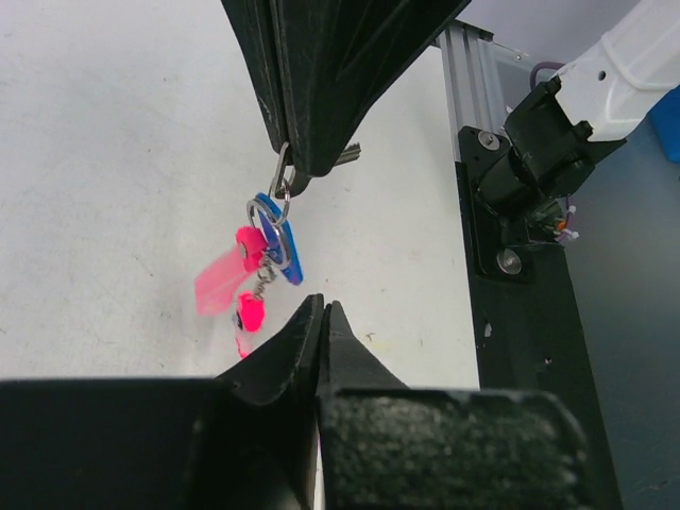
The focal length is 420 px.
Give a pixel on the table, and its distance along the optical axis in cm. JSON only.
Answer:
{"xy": [107, 128], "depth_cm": 36.6}

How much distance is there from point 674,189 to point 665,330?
0.249 m

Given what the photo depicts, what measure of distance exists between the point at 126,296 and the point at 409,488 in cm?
32.7

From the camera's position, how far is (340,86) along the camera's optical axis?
108 mm

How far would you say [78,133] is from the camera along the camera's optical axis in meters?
0.355

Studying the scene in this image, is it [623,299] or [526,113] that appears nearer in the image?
[526,113]

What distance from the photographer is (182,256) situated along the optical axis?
337mm

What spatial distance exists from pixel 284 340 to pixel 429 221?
1.162 ft

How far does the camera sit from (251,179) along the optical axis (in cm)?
38.8

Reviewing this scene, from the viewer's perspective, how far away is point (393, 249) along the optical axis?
1.328 ft

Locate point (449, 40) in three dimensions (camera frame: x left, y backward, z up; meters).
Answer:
(-0.159, -0.585, 0.309)

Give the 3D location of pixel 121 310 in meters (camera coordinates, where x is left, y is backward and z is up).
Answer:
(0.160, -0.307, -0.038)

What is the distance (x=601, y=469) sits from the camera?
369mm

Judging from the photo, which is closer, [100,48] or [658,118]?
[100,48]

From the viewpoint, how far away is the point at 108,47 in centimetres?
40.3

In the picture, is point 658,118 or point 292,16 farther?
point 658,118

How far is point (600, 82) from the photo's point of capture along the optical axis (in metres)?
0.305

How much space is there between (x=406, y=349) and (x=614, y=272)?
11.82 inches

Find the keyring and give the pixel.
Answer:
(282,181)
